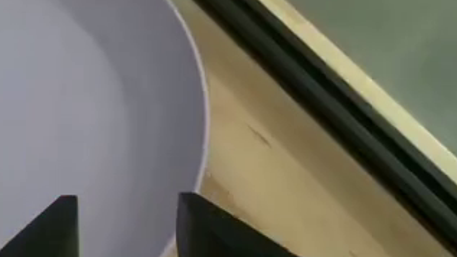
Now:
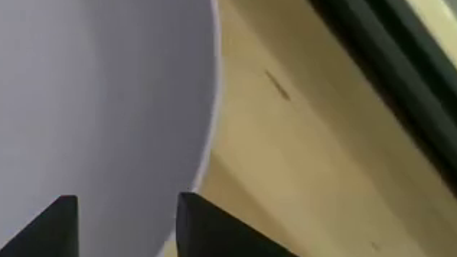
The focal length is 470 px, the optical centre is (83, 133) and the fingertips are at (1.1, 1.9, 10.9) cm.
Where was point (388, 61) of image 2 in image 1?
[334, 114]
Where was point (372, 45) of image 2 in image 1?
[321, 104]
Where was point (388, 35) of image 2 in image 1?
[336, 101]
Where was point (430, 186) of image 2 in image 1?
[389, 208]
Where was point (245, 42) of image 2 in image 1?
[232, 107]
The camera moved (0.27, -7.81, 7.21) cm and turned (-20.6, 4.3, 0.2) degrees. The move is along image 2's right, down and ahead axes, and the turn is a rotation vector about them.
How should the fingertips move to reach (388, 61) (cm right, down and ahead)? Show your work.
In image 1: (334, 114)
Lens distortion: small
Corrected for the turn = (334, 114) rotated by (20.6, -4.3, -0.2) degrees = (308, -62)
Parallax in y = -62 - 61 = -123 px
Pixels from centre = -62 - 133 = -195 px
Depth = (focal length * move down - pixels from centre * move ahead) / parallax = (470 * (-7.81) - (-195) * 7.21) / (-123) = (-3670.7 - (-1405.95)) / (-123) = -2264.75 / (-123) = 18.4 cm
Right of the camera ~ 12.1 cm
Down from the camera ~ -2.8 cm
From the fingertips = (right, down, depth) - fingertips = (12.1, -2.8, 18.4) - (1.1, 1.9, 10.9) = (11.0, -4.7, 7.5) cm
Is that point where the fingertips would close? no
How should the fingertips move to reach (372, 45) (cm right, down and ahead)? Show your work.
In image 1: (321, 104)
Lens distortion: small
Corrected for the turn = (321, 104) rotated by (20.6, -4.3, -0.2) degrees = (297, -74)
Parallax in y = -74 - 45 = -119 px
Pixels from centre = -74 - 133 = -207 px
Depth = (focal length * move down - pixels from centre * move ahead) / parallax = (470 * (-7.81) - (-207) * 7.21) / (-119) = (-3670.7 - (-1492.47)) / (-119) = -2178.23 / (-119) = 18.3 cm
Right of the camera ~ 11.4 cm
Down from the camera ~ -3.5 cm
From the fingertips = (right, down, depth) - fingertips = (11.4, -3.5, 18.3) - (1.1, 1.9, 10.9) = (10.3, -5.4, 7.4) cm
Is that point where the fingertips would close? no
